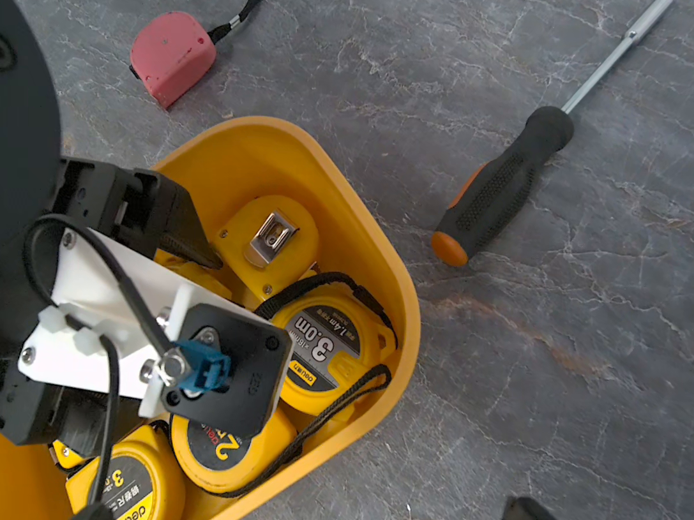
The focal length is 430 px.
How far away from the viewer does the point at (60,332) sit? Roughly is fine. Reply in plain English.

Measured from the camera, the point at (60,332) is 13 centimeters away.

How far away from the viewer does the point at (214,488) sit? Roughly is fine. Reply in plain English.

Measured from the camera, the point at (214,488) is 20 centimeters away.

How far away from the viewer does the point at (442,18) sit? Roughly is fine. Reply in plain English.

Measured from the camera, the point at (442,18) is 31 centimeters away.

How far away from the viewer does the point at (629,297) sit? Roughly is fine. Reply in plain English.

Measured from the camera, the point at (629,297) is 23 centimeters away.

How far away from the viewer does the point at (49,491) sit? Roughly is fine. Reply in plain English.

Measured from the camera, the point at (49,491) is 23 centimeters away.

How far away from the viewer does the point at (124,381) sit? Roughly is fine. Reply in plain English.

Measured from the camera, the point at (124,381) is 12 centimeters away.

